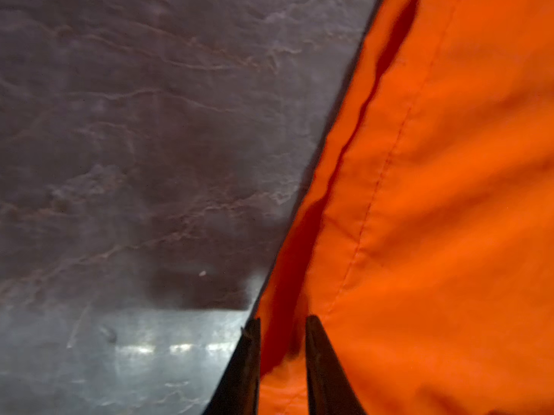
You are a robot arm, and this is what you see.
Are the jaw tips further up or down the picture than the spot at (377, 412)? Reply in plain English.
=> The jaw tips are further up in the picture.
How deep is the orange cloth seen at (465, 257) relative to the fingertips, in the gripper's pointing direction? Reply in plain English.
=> About 25mm along the axis.
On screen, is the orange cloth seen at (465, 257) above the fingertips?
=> Yes.
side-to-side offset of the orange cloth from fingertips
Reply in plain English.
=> About 81mm right, I think.
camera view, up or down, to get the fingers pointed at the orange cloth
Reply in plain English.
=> Should be up.
